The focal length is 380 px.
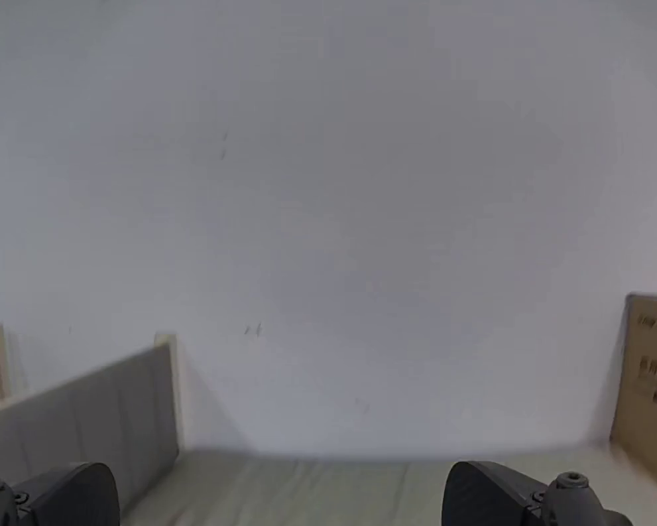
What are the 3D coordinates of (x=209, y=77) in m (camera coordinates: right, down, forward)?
(-0.382, -0.633, 1.128)

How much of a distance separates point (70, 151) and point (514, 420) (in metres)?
1.834

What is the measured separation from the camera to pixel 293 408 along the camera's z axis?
3.614ft

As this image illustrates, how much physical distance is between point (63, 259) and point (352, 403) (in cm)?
115.2

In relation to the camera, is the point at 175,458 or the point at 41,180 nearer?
the point at 175,458

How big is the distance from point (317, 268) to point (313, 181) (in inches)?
10.17

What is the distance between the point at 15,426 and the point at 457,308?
111.7 centimetres

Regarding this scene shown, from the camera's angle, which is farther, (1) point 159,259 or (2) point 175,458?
(1) point 159,259

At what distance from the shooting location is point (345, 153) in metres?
1.096

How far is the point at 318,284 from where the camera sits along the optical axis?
1.103 meters

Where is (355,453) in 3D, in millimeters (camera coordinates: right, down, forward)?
(98, 595, 1084)

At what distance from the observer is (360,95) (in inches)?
43.03

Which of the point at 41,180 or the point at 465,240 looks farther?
the point at 41,180

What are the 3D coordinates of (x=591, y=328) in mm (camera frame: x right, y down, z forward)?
(868, 193, 1039)

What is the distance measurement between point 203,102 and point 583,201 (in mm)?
1274

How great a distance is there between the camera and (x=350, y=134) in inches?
43.12

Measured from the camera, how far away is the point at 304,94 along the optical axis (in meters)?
1.105

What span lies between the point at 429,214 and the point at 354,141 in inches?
12.10

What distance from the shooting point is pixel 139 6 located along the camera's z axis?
115.0 cm

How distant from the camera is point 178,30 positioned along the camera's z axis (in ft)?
3.730

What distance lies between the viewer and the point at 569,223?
1.046 metres
